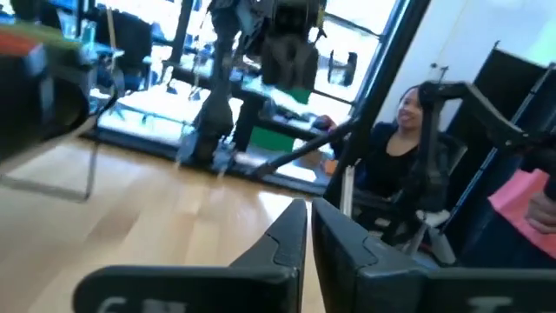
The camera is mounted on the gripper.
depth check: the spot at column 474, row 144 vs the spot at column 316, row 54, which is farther spot at column 474, row 144
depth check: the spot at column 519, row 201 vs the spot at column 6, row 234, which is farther spot at column 519, row 201
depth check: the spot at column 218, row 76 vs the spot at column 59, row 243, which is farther spot at column 218, row 76
